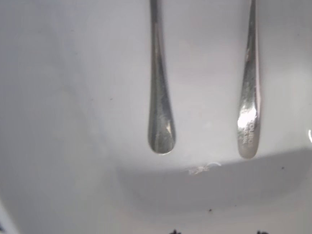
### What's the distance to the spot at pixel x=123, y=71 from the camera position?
About 155 millimetres

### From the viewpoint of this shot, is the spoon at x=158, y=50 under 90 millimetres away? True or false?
False

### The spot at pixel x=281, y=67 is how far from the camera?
About 127 millimetres

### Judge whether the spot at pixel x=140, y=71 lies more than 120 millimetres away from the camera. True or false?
True

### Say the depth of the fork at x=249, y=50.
About 129 millimetres

